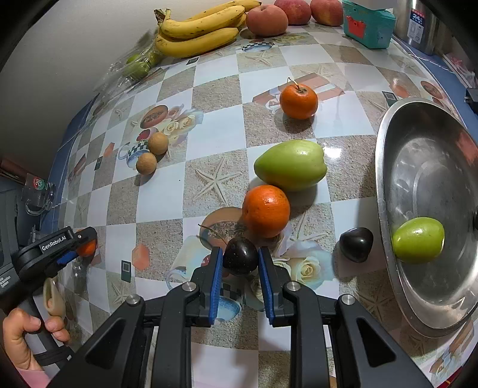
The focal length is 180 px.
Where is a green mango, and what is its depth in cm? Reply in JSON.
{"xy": [292, 166], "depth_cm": 11.9}
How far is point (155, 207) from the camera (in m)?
0.185
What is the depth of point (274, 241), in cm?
14.3
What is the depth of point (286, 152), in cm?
12.1
